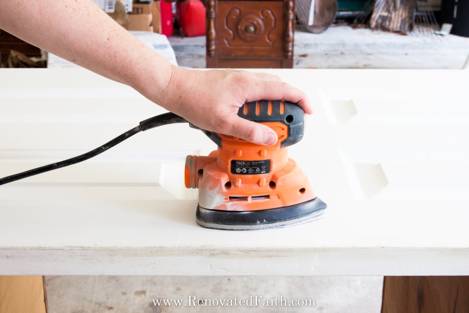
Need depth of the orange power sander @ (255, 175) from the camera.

821 millimetres

